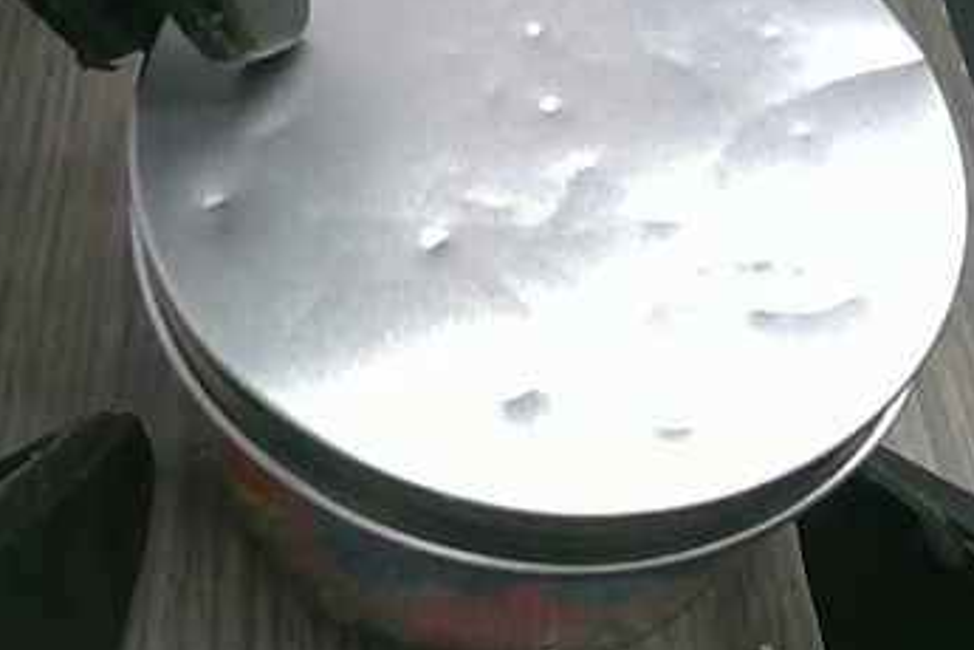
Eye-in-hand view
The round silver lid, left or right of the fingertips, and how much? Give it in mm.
Right: 8 mm
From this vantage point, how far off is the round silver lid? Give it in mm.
Approx. 103 mm
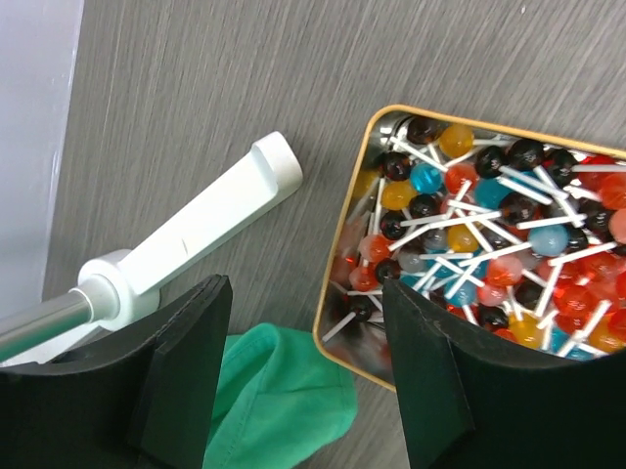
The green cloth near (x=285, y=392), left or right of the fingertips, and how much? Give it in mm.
Left: 10 mm
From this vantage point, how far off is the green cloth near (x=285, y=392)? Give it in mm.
Approx. 177 mm
